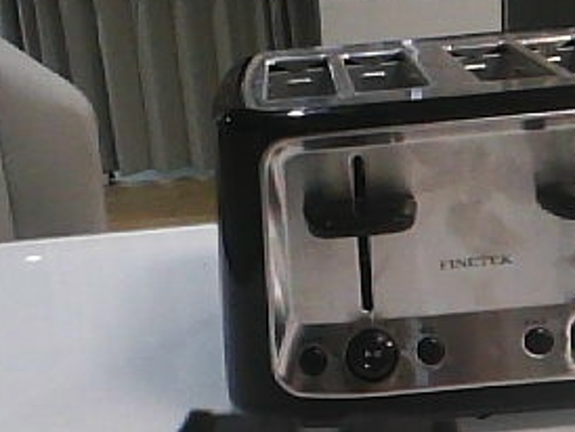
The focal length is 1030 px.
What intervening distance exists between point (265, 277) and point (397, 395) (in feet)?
0.295

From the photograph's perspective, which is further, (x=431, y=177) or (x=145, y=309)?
(x=145, y=309)

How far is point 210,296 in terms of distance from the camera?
0.752 meters

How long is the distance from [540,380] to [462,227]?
8.8cm

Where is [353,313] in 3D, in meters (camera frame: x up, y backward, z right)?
(-0.049, -0.515, 0.033)

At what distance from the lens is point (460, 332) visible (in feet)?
1.691

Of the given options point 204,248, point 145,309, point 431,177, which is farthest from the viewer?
point 204,248

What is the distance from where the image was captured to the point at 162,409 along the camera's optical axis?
0.581 metres

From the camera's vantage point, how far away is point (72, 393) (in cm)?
61.7

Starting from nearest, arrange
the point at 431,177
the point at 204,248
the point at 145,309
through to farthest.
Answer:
the point at 431,177 < the point at 145,309 < the point at 204,248

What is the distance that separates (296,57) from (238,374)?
0.797 ft

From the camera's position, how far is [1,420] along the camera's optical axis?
589 mm

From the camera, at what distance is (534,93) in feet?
1.604

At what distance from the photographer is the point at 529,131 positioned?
1.600 ft

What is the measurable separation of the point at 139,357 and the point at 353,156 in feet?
0.782

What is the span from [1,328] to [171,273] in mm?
140

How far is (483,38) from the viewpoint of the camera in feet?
2.213

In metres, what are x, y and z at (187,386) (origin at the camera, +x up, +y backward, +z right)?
(-0.101, -0.608, -0.059)

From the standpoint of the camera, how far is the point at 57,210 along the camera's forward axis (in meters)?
1.648

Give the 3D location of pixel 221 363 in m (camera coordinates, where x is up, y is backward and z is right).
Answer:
(-0.092, -0.637, -0.041)

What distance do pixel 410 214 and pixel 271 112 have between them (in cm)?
8.4

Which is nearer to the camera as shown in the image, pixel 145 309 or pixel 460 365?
pixel 460 365
